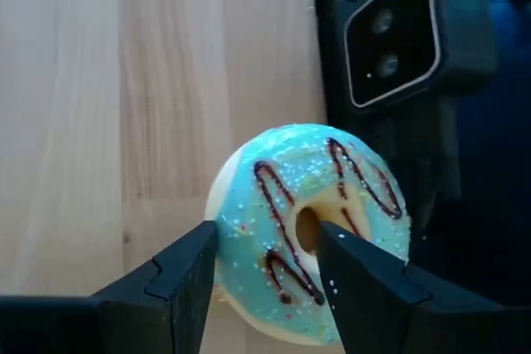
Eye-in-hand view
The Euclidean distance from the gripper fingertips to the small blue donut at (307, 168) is 0.03m.
